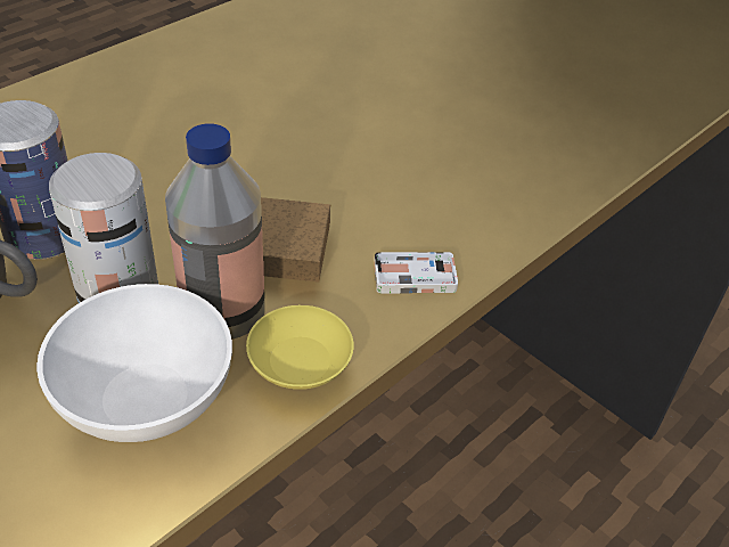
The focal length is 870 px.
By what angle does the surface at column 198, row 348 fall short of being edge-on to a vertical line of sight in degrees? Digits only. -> 39
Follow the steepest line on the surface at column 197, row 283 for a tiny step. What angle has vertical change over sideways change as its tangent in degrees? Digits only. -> 90
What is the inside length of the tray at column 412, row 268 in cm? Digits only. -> 6.6
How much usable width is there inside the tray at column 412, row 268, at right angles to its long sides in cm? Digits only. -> 3.7
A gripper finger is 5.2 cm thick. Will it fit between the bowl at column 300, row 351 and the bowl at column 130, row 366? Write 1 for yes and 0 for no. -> 0
